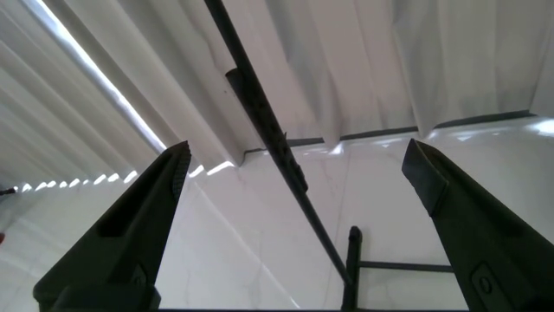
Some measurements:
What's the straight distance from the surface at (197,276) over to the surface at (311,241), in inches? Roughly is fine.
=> The distance is about 19 inches.
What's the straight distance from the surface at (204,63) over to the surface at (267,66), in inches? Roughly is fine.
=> The distance is about 12 inches.
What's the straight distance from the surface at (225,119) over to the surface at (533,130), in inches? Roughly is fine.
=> The distance is about 50 inches.
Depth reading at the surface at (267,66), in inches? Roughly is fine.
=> About 47 inches from the camera.
